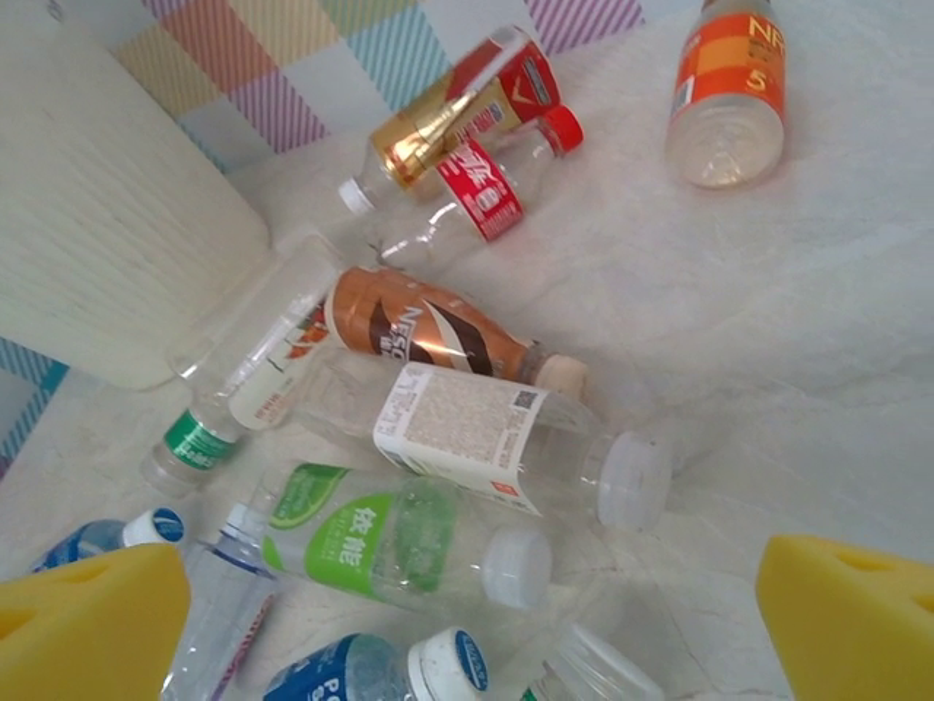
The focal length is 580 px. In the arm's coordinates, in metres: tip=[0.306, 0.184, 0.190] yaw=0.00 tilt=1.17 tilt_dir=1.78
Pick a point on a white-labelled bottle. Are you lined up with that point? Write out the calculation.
White-labelled bottle: pixel (467, 435)
Going straight down, the gripper lands at: (681, 697)
Offset right in the image ~ -0.053 m
Offset up in the image ~ 0.092 m
Image right, in the arm's axes = (cos(yaw), sin(yaw)) = (cos(0.00), sin(0.00)) = (1.000, 0.000)
Image up, in the arm's axes = (-sin(yaw), cos(yaw)) = (0.000, 1.000)
Move = offset right * image right + offset up * image up = -0.053 * (1.000, 0.000) + 0.092 * (0.000, 1.000) = (-0.053, 0.092) m
Target = tip + move = (0.306, 0.184) + (-0.053, 0.092) = (0.253, 0.276) m
Length of the move = sqrt((-0.053)**2 + 0.092**2) = 0.106 m
Lined up (within 0.02 m)? 0.106 >= 0.02, so no
